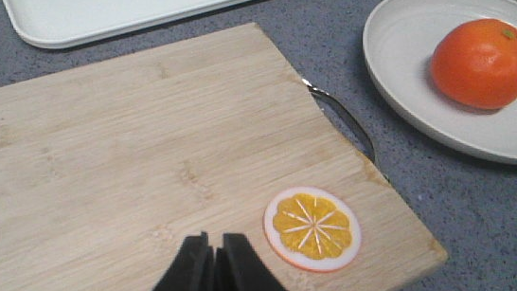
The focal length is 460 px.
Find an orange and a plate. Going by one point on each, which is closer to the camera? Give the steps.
Orange: pixel (473, 62), depth ≈ 34.2 cm
Plate: pixel (408, 24), depth ≈ 42.9 cm
Compare the depths: 34.2 < 42.9
Closer: orange
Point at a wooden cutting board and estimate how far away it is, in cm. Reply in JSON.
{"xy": [61, 187], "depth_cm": 28.8}
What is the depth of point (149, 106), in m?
0.33
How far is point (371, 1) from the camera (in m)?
0.46
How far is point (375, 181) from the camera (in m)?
0.31
